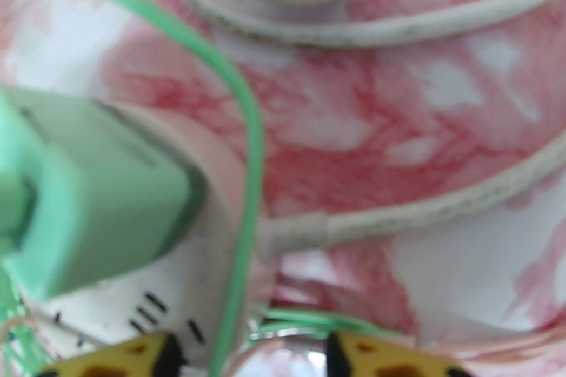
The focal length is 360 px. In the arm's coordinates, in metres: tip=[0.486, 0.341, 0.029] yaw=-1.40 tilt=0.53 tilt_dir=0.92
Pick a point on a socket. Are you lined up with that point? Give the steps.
Socket: at (155, 302)
Where the gripper would land: (284, 319)
Gap right in the picture ≈ -0.030 m
Gap up in the picture ≈ 0.013 m
Picture right, in the arm's axes = (cos(yaw), sin(yaw)) = (cos(-1.40), sin(-1.40)) = (0.170, -0.985)
Picture up, in the arm's axes = (-sin(yaw), cos(yaw)) = (0.985, 0.170)
Move = gap right × picture right + gap up × picture up = -0.030 × (0.170, -0.985) + 0.013 × (0.985, 0.170) = (0.008, 0.032) m
Target = tip + move = (0.486, 0.341) + (0.008, 0.032) = (0.494, 0.373) m
Distance to move = √(0.008² + 0.032²) = 0.033 m
Lined up (within 0.02 m)? 0.033 ≥ 0.02, so no
